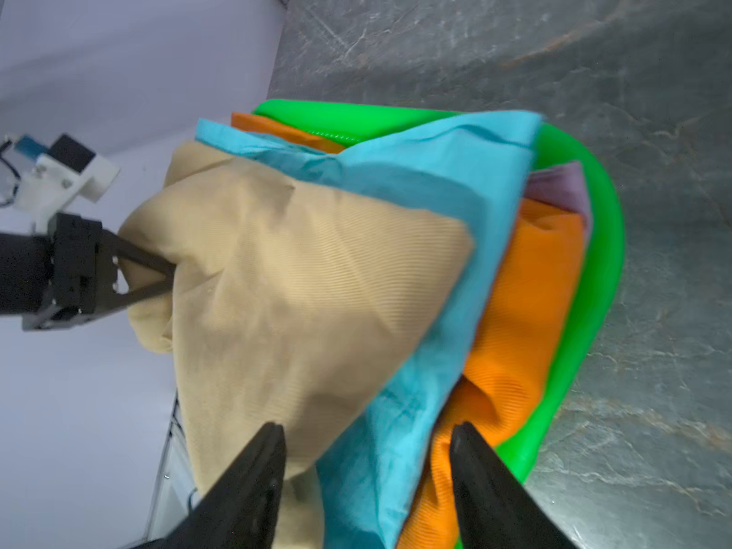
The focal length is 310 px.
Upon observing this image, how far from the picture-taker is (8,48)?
349 mm

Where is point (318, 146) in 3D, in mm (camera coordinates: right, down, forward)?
(-41, -103, 263)

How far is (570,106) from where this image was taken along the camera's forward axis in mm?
226

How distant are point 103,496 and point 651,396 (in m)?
0.778

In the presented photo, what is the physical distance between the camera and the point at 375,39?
36.2 centimetres

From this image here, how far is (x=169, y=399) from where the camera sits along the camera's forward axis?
57.8 centimetres

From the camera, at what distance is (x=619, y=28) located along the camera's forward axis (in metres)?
0.214

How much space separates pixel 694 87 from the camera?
0.612 ft

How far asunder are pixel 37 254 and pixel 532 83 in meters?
0.382

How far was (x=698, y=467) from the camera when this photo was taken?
168 mm

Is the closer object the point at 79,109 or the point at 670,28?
the point at 670,28

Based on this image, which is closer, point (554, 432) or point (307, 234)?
point (307, 234)

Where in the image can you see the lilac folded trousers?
(559, 187)

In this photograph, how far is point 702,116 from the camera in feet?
0.602

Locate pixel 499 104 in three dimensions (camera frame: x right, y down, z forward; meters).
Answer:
(0.113, -0.134, 0.260)

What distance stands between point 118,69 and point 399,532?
1.917 ft

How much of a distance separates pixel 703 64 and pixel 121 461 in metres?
0.848
